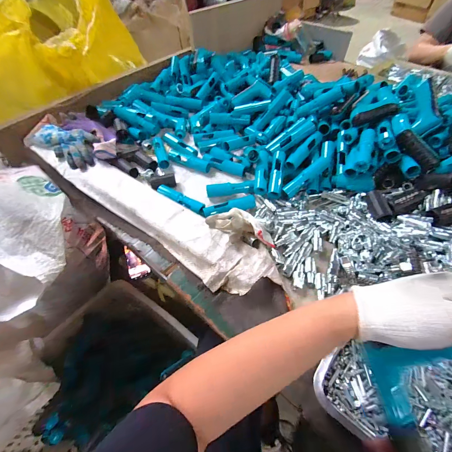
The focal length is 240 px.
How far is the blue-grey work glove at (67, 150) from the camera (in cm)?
63.6
